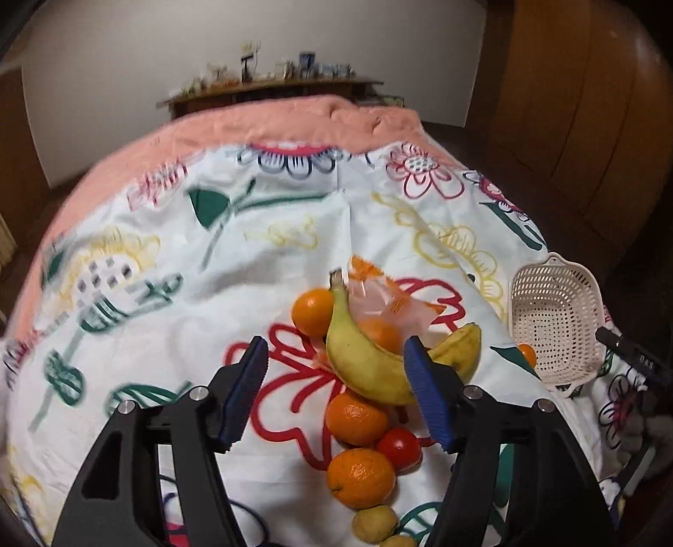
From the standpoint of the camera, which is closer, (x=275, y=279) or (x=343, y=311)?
(x=343, y=311)

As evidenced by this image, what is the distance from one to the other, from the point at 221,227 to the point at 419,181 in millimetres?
385

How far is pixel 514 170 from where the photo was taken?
1729 millimetres

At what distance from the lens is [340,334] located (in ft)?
0.53

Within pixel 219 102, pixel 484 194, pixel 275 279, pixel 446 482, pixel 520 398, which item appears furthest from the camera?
pixel 219 102

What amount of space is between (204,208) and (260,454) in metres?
0.37

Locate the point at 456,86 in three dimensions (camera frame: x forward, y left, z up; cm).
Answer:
(245.2, -151.4, 233.9)

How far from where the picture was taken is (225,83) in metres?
1.86

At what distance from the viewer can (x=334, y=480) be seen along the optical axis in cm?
11.6

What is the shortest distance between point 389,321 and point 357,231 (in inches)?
5.24

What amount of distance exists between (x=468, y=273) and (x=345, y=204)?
0.754 feet

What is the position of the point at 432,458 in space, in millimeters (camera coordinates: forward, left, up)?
(136, -64, -123)

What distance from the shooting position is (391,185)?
1.594 feet

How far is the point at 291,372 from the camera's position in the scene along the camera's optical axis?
0.18m

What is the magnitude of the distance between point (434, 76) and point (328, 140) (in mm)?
2848

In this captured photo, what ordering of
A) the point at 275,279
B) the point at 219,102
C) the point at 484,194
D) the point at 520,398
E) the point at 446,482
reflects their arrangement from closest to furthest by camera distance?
the point at 446,482
the point at 520,398
the point at 275,279
the point at 484,194
the point at 219,102

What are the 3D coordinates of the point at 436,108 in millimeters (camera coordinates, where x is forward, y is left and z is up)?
(2678, -1251, 2061)

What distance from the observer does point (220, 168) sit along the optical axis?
16.04 inches

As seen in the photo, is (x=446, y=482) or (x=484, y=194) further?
(x=484, y=194)

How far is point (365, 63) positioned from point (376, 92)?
1.266ft

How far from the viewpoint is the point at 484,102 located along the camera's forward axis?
237.0 cm

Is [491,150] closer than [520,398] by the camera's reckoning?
No

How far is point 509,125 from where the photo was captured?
160.6cm
